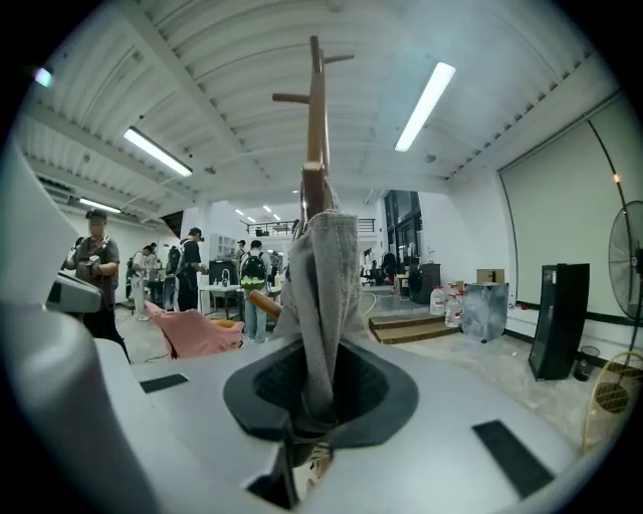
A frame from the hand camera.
How much distance separates the camera from the stand at pixel (316,120), in cm? 19 centimeters
How far is the grey cloth at pixel (324,291) from where the picture was taken, in cm? 9 centimeters
Figure out whether point (370,227) or point (440,186) is nearer the camera. point (440,186)
Give me the depth of point (447,158). [cm] 213 centimeters
Which of point (233,191) and point (372,233) is at the greater distance from the camera? point (372,233)
